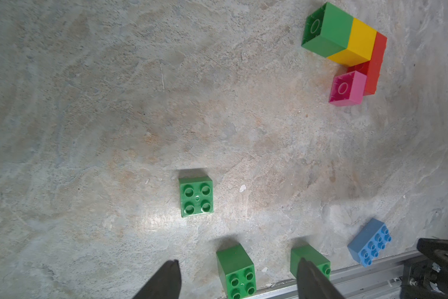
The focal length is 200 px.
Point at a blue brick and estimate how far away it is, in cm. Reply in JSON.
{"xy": [371, 240], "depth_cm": 29.8}
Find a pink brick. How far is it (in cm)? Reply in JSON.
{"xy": [347, 88], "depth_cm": 23.5}
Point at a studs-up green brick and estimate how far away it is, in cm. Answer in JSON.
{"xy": [236, 268], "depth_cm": 20.3}
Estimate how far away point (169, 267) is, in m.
0.087
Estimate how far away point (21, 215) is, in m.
0.159
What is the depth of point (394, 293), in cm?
36.0
